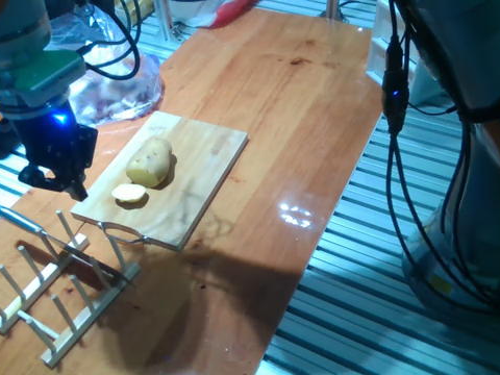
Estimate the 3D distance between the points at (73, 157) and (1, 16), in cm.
22.5
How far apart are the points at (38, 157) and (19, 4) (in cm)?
20.3
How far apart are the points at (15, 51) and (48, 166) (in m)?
0.174
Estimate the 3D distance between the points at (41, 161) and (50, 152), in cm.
1.7
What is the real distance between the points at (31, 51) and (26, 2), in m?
0.054
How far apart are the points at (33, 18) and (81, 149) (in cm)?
23.3
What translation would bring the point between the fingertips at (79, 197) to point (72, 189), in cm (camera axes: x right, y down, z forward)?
0.0, -1.3, -2.8
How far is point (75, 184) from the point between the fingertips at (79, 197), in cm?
3.6
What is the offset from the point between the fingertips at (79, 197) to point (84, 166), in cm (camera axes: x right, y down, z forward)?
1.6, -4.6, -2.3
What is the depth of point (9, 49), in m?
0.504
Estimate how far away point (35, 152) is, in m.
0.613
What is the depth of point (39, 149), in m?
0.615
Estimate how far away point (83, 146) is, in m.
0.691
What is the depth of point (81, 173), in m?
0.690
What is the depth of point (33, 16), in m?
0.505
